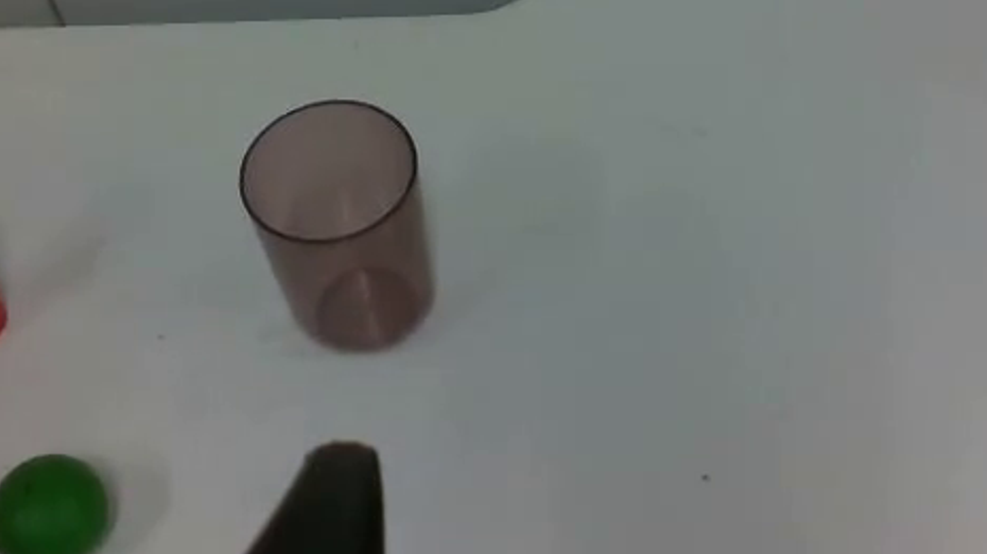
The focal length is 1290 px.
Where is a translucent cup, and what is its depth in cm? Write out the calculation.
Location: (327, 175)
Opposite edges: (320, 103), (350, 348)
Size in the image = sqrt((350 - 320)^2 + (348 - 103)^2) = 247 px
Physical size: about 10.7 cm
Distance from the camera = focal length * physical size / size in the image = 1290 * 10.7 / 247 = 55.9 cm
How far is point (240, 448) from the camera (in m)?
0.538
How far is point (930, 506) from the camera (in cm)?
49.0
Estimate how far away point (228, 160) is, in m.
0.642
